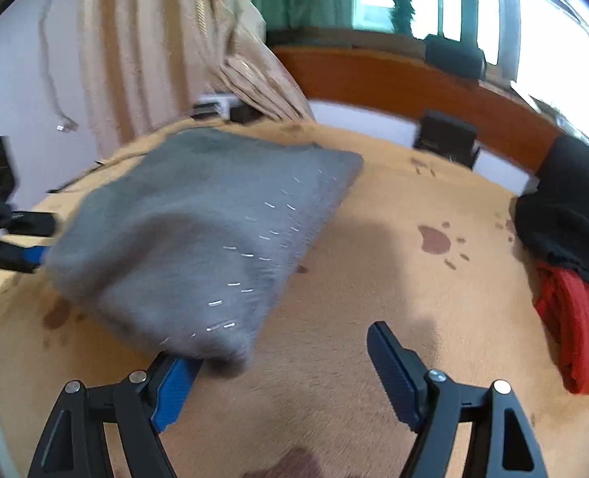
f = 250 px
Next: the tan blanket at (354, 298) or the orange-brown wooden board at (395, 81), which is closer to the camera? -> Going with the tan blanket.
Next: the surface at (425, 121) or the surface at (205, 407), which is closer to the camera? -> Going with the surface at (205, 407).
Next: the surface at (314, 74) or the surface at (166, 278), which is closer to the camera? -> Going with the surface at (166, 278).
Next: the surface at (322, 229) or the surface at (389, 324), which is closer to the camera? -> Going with the surface at (389, 324).
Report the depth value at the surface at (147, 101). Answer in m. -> 0.549 m or so.
